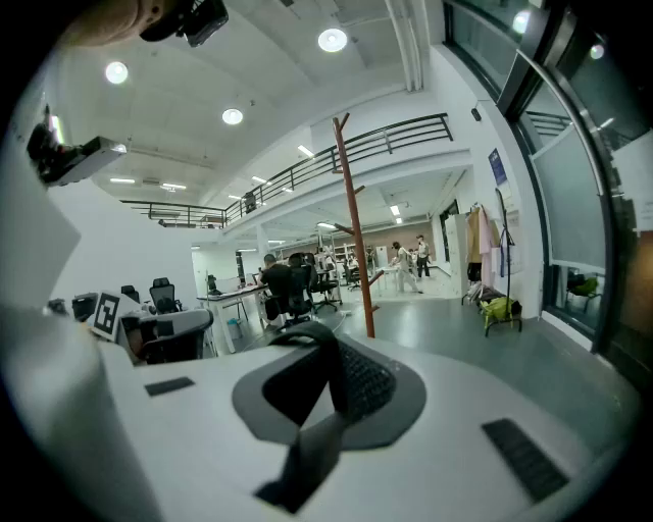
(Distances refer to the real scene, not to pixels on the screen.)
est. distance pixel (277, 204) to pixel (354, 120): 3.10 m.
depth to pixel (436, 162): 2.31 m.
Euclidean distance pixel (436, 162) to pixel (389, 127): 1.41 m.
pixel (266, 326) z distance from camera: 2.75 m.
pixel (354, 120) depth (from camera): 3.18 m.
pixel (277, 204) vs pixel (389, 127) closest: Pixel (389, 127).
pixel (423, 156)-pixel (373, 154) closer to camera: Pixel (423, 156).
